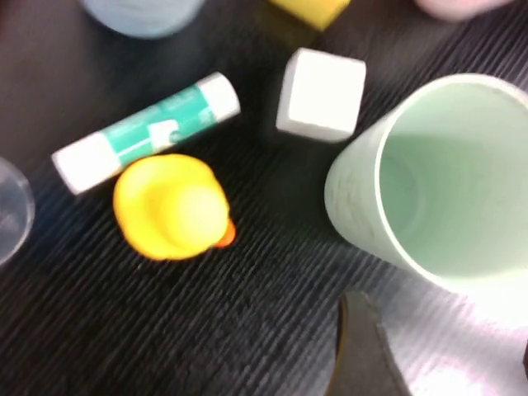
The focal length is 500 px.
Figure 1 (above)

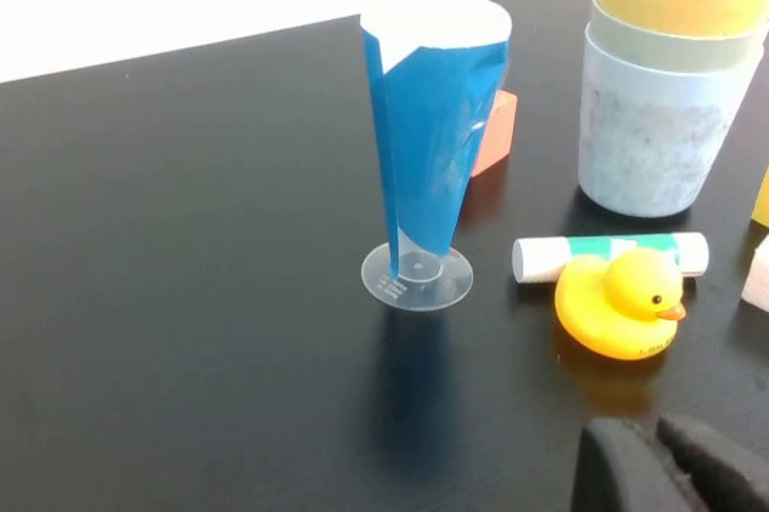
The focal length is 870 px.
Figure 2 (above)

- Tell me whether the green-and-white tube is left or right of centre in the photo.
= right
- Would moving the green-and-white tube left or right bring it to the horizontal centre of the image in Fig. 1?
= right
